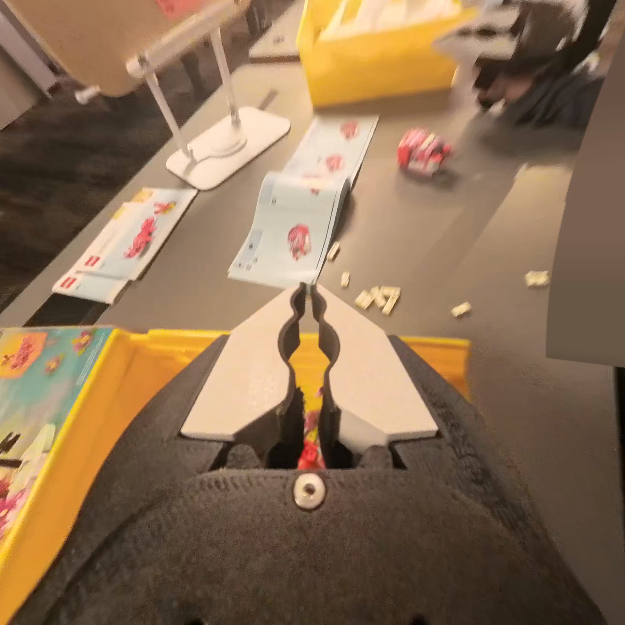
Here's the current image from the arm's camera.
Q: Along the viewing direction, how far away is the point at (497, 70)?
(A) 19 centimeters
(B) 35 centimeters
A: (B)
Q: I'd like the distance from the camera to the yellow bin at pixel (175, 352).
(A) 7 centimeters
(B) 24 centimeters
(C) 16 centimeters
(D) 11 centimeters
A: (B)
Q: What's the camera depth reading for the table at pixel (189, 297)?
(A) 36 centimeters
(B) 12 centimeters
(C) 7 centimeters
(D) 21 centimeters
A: (A)
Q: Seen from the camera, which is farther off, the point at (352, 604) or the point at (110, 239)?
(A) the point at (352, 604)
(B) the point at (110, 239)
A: (B)
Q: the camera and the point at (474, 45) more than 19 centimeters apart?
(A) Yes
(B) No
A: (A)
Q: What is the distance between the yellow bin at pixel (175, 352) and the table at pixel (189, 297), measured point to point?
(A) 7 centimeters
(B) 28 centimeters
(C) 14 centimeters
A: (C)
